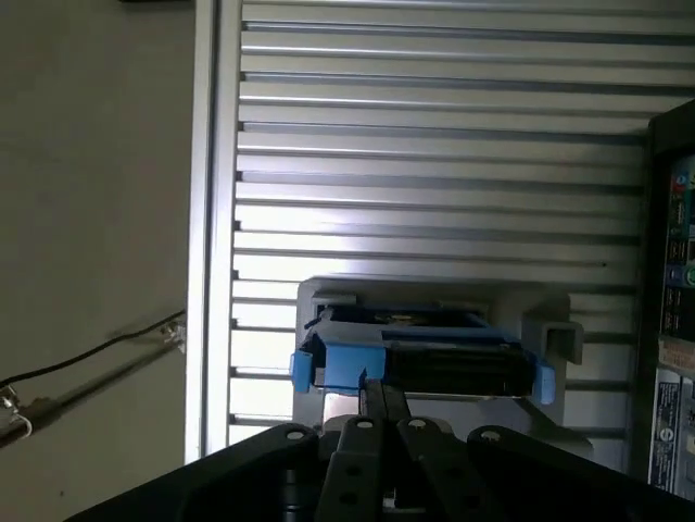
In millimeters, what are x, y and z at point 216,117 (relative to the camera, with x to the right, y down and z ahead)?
(-104, -119, 344)

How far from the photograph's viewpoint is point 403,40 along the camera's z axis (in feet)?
1.107

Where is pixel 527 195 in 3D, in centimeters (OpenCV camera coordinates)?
(14.2, -5.7, 33.8)

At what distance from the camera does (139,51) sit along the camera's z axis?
1.147 meters

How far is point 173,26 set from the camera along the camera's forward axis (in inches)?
44.82

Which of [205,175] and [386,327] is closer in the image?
[386,327]

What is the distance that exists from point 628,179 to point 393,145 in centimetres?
18.7

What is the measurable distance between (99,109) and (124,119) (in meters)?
0.075

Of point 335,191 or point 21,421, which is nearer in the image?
point 335,191

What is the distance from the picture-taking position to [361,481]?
81 mm

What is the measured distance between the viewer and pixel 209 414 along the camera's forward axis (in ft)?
1.149

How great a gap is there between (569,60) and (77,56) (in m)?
1.290

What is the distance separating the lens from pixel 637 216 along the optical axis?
33.6 cm

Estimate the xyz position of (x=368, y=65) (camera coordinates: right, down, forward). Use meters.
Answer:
(0.017, -0.159, 0.339)

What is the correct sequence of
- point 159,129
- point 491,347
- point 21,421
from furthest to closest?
point 159,129, point 21,421, point 491,347

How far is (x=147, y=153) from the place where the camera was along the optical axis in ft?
3.773

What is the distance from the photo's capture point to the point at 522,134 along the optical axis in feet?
1.104

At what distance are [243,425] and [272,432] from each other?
26.8 cm

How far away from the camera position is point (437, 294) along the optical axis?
1.117 ft

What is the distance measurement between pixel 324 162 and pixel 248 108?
0.075 meters

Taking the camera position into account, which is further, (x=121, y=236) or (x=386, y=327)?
(x=121, y=236)

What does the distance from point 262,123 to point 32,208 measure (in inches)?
44.79

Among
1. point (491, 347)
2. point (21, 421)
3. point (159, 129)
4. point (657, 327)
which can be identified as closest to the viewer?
point (491, 347)
